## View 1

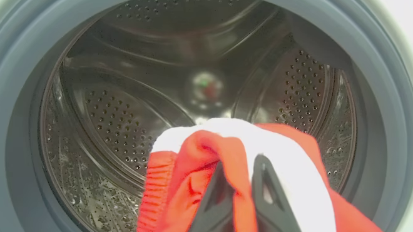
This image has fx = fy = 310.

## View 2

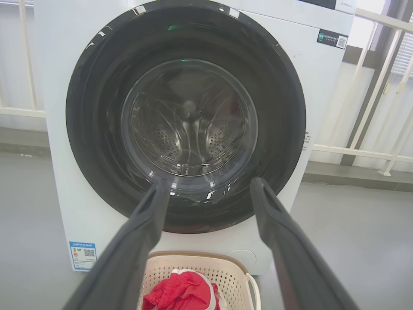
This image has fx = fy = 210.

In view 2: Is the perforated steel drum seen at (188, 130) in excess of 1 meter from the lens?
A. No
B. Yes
A

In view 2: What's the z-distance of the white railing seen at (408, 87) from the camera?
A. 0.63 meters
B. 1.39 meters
B

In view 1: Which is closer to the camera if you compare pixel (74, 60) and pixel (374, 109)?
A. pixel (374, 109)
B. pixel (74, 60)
A

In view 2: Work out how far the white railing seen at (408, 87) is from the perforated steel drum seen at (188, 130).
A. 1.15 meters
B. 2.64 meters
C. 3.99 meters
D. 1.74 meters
D

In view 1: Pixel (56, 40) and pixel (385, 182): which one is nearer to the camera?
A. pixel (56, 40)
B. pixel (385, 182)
A

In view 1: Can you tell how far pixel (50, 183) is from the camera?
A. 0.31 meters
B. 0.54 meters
A

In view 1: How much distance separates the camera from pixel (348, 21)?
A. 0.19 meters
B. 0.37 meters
A

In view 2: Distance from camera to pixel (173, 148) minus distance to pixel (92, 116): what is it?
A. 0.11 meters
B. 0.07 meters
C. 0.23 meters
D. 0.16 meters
A

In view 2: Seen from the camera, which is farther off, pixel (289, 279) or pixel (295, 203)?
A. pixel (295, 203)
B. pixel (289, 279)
A

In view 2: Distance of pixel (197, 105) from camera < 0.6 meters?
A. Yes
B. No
A

